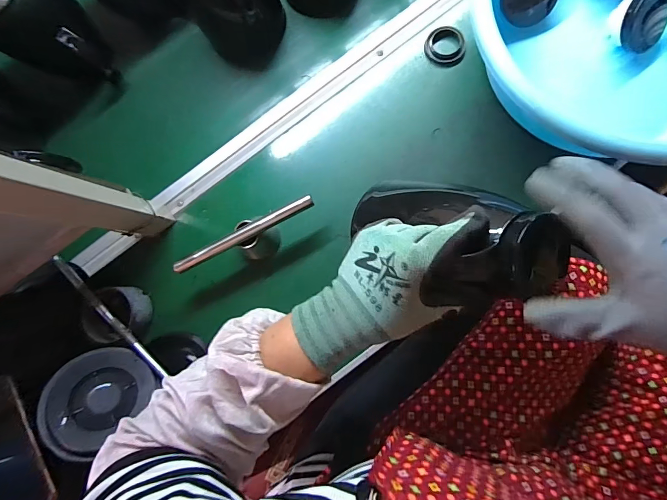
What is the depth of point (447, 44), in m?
0.55
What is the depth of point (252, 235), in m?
0.49
